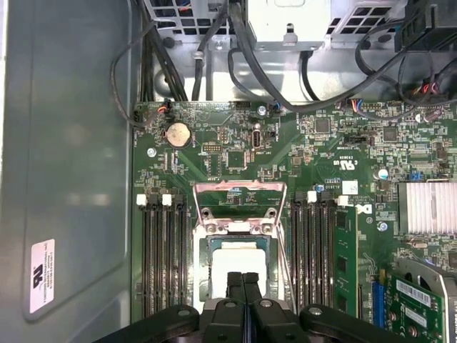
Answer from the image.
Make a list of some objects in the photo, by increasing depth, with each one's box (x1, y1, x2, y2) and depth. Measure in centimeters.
- black cable: [229, 4, 406, 113]; 17.9 cm
- black cable: [191, 6, 227, 101]; 22.4 cm
- black cable: [436, 58, 457, 89]; 22.4 cm
- silver heatsink: [398, 182, 457, 234]; 22.6 cm
- black cable: [355, 20, 403, 92]; 23.2 cm
- black cable: [110, 21, 155, 127]; 23.3 cm
- black RAM slot: [141, 204, 151, 317]; 23.4 cm
- black RAM slot: [319, 202, 335, 306]; 23.4 cm
- black cable: [356, 53, 435, 121]; 23.4 cm
- black RAM slot: [291, 193, 308, 311]; 23.4 cm
- black RAM slot: [305, 204, 318, 304]; 23.4 cm
- black RAM slot: [150, 203, 164, 314]; 23.5 cm
- black RAM slot: [164, 207, 176, 307]; 23.5 cm
- black RAM slot: [174, 194, 189, 304]; 23.6 cm
- green motherboard: [131, 102, 457, 333]; 23.9 cm
- black cable: [301, 51, 320, 101]; 25.3 cm
- black cable: [151, 27, 188, 101]; 25.4 cm
- black cable: [228, 49, 277, 105]; 25.5 cm

